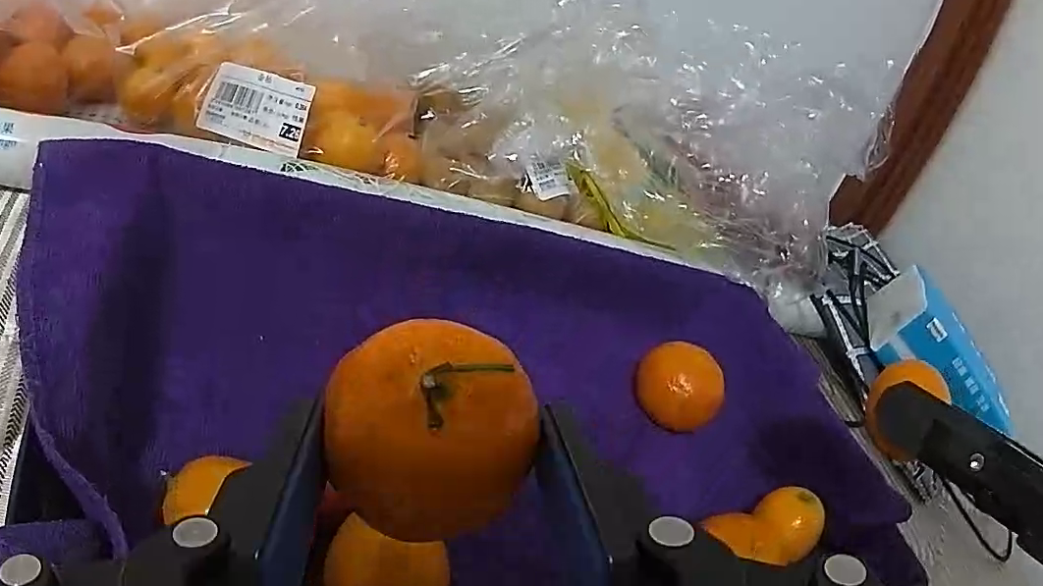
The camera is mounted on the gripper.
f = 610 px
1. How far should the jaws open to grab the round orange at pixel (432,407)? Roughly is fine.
about 4cm
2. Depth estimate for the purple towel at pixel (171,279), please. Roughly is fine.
about 20cm
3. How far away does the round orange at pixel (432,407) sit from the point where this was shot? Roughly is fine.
about 10cm
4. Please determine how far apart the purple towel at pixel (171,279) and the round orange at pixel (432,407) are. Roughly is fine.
about 14cm
